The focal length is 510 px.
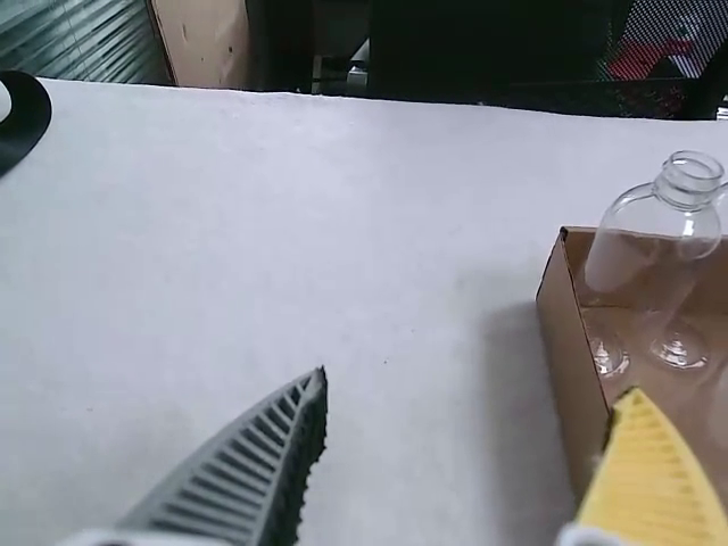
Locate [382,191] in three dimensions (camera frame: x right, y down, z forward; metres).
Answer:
(0.013, -0.063, 0.387)

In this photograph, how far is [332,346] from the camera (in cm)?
28.8

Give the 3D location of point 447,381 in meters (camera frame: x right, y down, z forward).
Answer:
(0.045, 0.058, 0.278)

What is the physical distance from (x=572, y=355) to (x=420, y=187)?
7.40 inches

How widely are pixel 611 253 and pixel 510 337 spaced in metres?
0.088

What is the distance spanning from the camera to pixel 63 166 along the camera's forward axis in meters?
0.403

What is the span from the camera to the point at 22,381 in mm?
272

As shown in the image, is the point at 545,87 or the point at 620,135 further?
the point at 545,87

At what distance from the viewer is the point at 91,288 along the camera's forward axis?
315mm

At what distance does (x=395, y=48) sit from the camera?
63.6 centimetres

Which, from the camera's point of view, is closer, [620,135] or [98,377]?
[98,377]

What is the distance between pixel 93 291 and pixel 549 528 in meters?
0.281

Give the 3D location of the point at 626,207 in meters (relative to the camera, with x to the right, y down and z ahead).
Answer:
(0.107, -0.028, 0.212)

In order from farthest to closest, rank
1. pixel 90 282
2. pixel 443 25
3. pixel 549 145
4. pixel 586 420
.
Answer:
pixel 443 25
pixel 549 145
pixel 90 282
pixel 586 420

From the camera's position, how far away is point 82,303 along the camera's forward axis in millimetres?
307

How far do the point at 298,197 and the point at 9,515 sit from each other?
9.88 inches

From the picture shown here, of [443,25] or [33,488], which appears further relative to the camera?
[443,25]

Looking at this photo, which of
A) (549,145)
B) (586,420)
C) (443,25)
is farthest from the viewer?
(443,25)

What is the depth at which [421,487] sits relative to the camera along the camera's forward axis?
0.802ft

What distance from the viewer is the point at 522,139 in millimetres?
438

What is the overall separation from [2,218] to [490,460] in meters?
0.357

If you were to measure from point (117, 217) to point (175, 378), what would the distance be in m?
0.148

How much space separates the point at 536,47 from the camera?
0.624 metres
